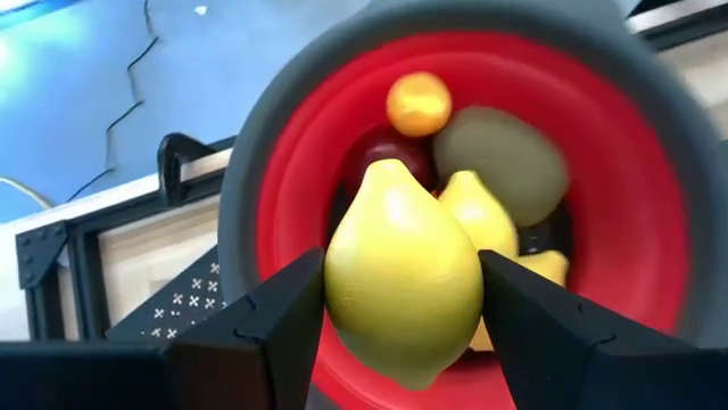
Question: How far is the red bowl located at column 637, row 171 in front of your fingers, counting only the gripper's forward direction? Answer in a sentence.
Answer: Counting only the direction the gripper points, the red bowl located at column 637, row 171 is ahead of the jaw tips by 59 mm.

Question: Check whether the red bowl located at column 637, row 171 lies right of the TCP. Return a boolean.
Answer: true

